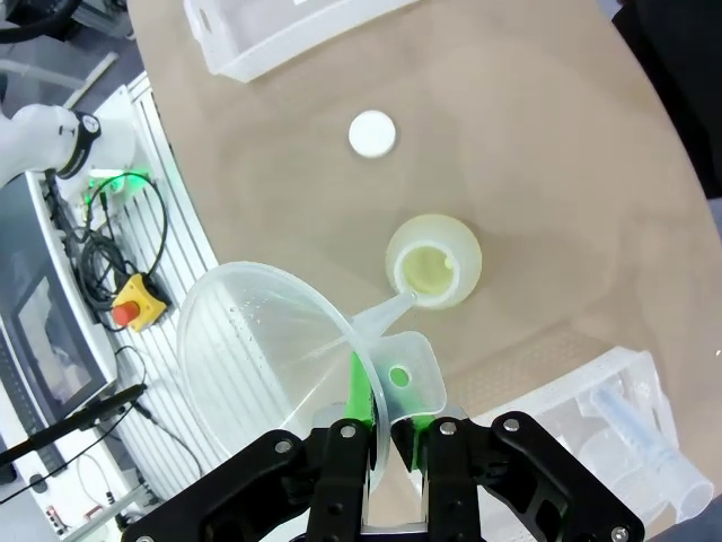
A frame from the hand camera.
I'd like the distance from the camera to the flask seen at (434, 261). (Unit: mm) 453 mm.
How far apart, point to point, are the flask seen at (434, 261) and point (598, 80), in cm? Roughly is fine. roughly 30 cm
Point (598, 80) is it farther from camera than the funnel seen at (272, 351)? Yes.
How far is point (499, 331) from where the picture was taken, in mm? About 444 mm.
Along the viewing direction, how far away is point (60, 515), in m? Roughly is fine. 0.82 m or so.
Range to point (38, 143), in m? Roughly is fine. Estimated at 0.46 m.
